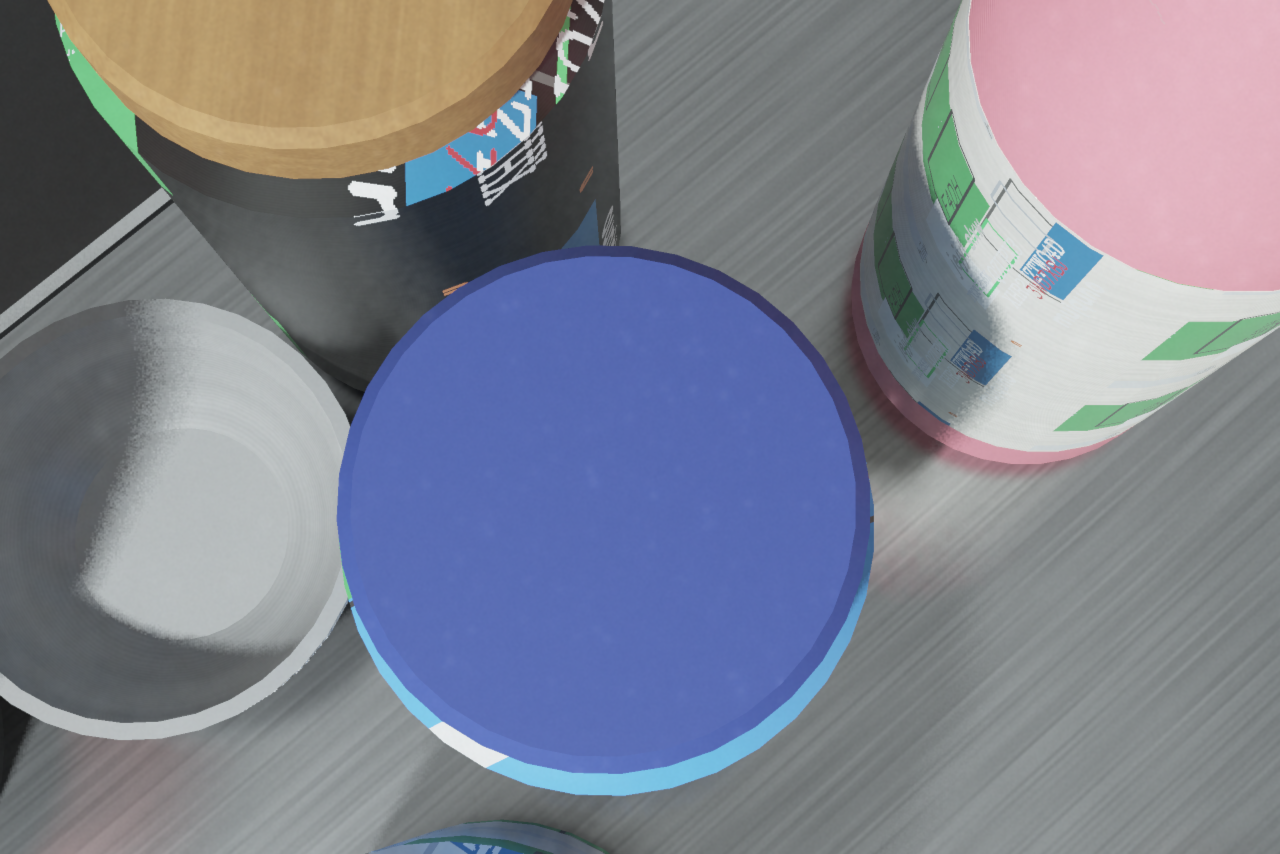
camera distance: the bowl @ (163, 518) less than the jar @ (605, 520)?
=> No
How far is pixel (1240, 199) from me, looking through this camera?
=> Around 0.198 meters.
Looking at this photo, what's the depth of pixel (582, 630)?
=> Its depth is about 0.206 meters.
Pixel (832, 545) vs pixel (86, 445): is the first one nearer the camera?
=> Yes
